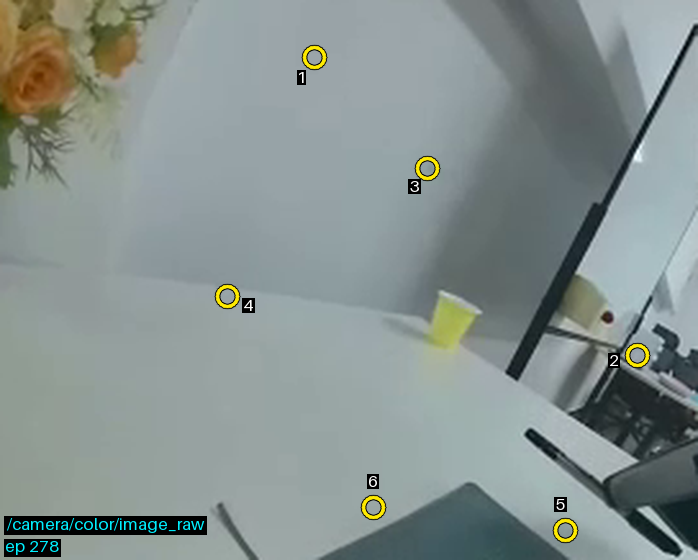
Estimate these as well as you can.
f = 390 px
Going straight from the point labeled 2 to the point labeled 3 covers 211cm.
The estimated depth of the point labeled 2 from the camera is 198cm.
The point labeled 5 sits 22cm from the camera.
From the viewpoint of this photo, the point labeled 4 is 47cm away.
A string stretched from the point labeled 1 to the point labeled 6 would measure 65cm.
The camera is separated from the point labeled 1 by 63cm.
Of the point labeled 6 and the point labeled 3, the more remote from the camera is the point labeled 3.
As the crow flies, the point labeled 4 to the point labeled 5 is 43cm.
